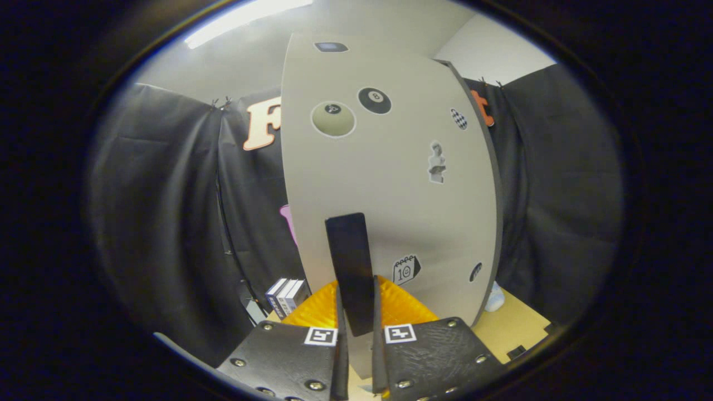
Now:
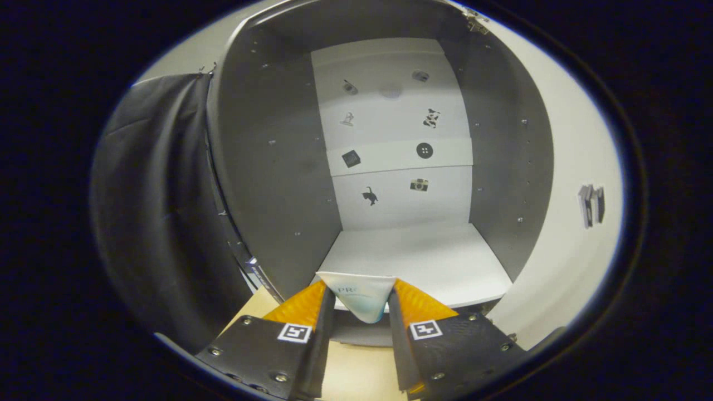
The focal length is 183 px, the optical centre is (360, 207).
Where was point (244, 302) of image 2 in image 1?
[245, 332]
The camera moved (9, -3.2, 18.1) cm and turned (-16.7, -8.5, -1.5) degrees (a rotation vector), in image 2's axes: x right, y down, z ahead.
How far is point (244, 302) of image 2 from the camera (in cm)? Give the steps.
Match in image 1: (245, 332)
Lens distortion: too large to triangulate
Estimated depth ≈ 71.5 cm
